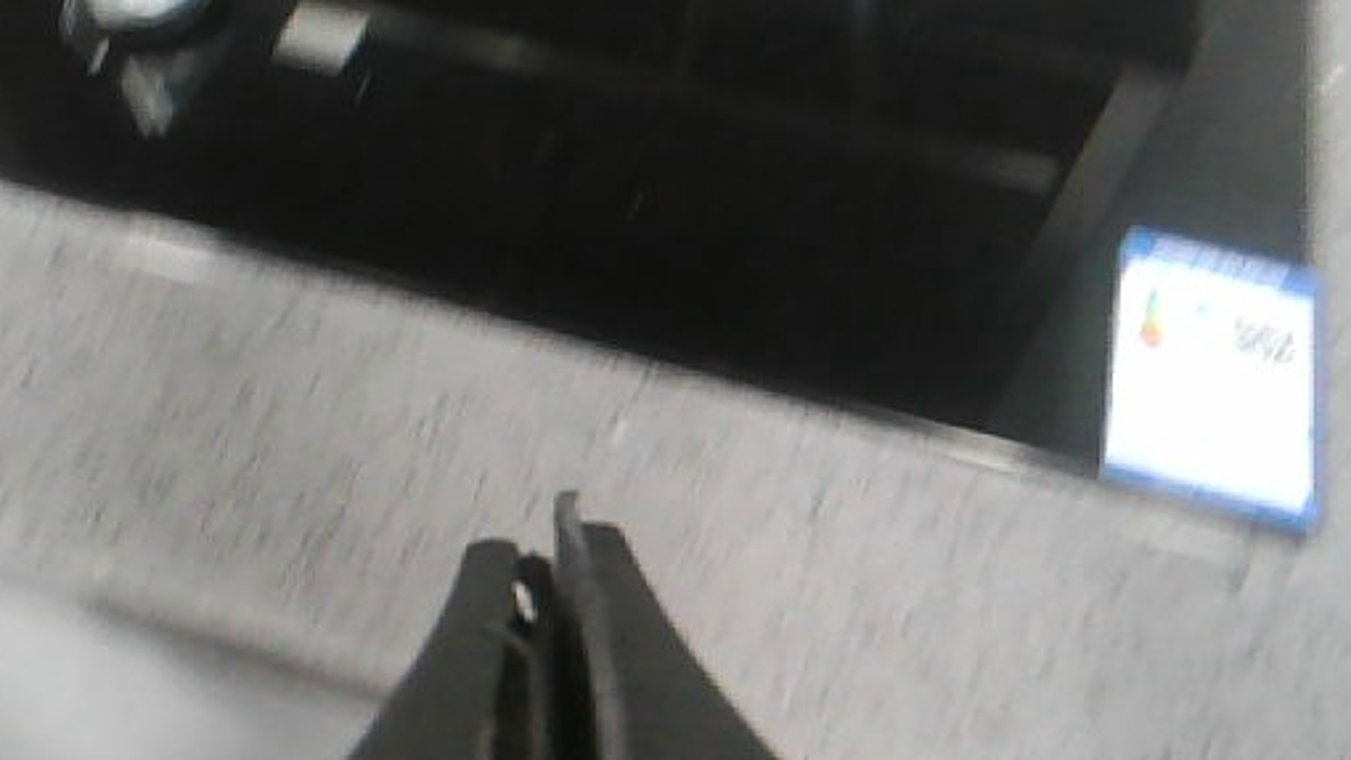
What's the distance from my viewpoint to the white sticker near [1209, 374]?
~305 mm.
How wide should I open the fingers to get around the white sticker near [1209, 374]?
~46 mm.
